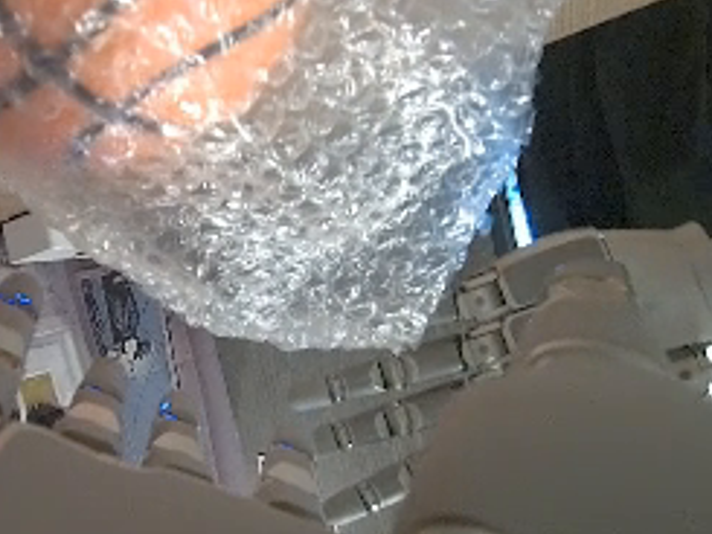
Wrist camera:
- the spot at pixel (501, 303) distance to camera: 320 millimetres.
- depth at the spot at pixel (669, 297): 323 millimetres.
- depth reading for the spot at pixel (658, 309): 322 millimetres.
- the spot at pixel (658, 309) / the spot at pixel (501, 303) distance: 66 millimetres.
